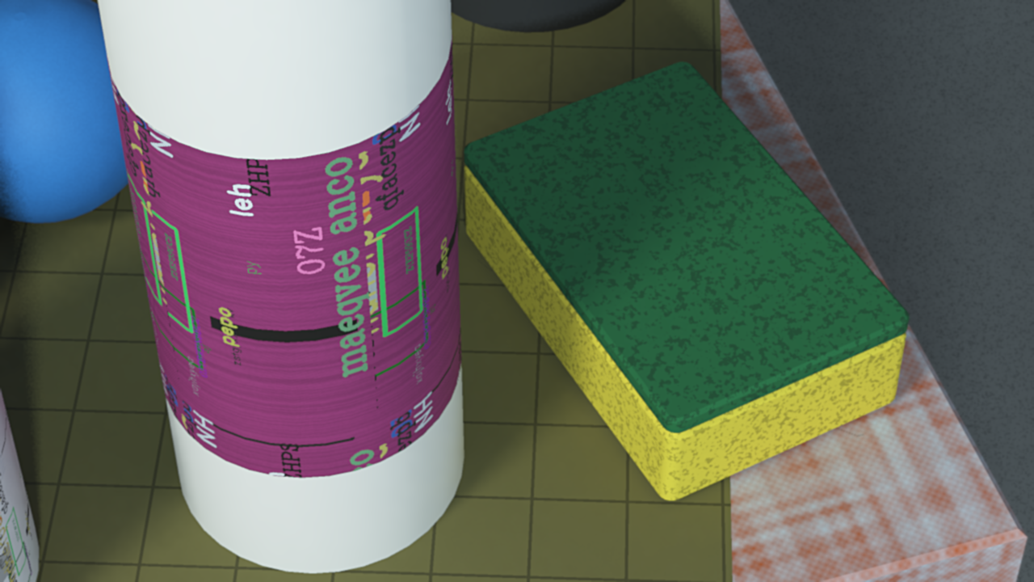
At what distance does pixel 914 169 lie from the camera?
63.47 inches

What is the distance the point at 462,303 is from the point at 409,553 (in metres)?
0.087

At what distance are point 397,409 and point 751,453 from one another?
0.106 meters

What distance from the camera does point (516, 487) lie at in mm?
651

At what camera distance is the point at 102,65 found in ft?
2.220

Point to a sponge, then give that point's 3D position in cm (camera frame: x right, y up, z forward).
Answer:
(683,278), at (4.4, 0.3, 65.3)

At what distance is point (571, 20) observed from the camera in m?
0.768

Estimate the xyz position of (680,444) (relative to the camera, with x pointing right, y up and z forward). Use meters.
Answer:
(0.042, -0.039, 0.628)

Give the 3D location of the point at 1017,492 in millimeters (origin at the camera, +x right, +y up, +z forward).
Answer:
(291, -117, 1436)

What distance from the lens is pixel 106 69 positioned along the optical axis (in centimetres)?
67.7

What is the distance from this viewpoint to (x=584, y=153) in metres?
0.684

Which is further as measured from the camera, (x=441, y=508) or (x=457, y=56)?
(x=457, y=56)

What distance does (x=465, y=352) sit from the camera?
0.682m

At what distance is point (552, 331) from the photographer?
2.213ft

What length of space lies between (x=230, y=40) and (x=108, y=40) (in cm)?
4.2

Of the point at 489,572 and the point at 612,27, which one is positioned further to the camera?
the point at 612,27

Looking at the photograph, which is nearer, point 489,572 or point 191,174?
point 191,174

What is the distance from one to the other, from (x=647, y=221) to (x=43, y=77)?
16.8 centimetres
